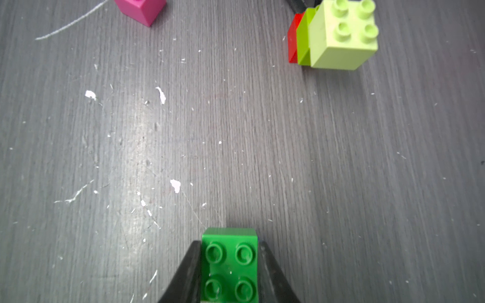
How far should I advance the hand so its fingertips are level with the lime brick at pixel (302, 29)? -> 3.9 in
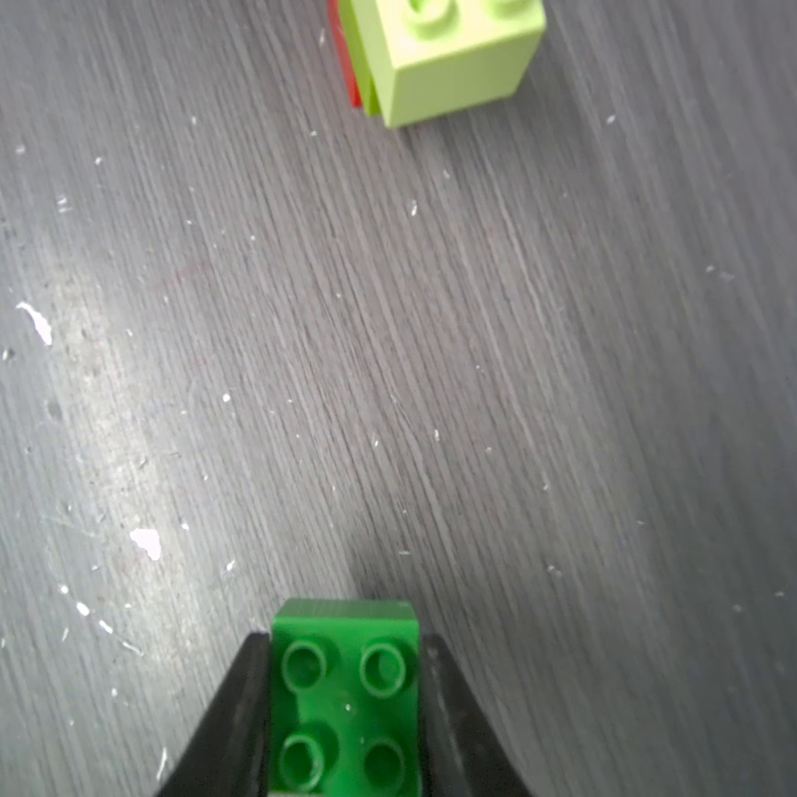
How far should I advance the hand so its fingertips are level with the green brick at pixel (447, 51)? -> 1.9 in
